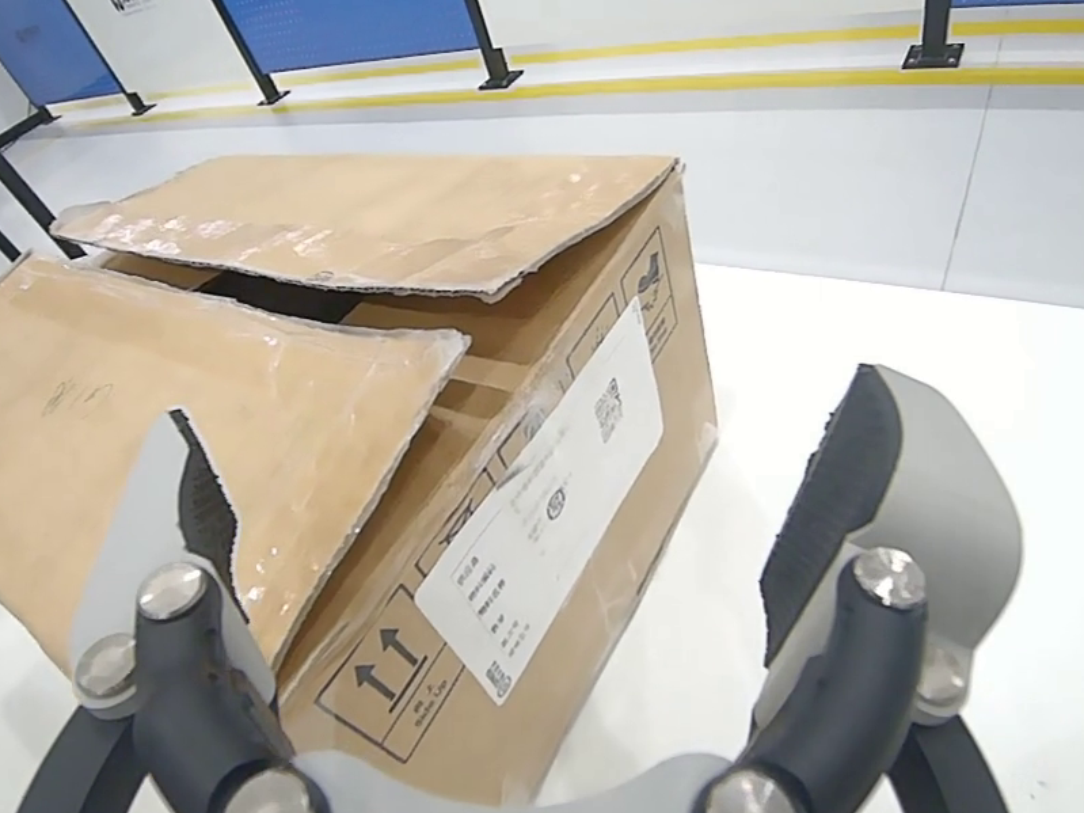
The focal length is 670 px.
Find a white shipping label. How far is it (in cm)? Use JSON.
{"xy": [514, 561], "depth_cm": 20.2}
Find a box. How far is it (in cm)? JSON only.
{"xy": [442, 376], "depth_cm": 16.3}
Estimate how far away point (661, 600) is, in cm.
30.0
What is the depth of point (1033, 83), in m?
1.535
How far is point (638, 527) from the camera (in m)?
0.278
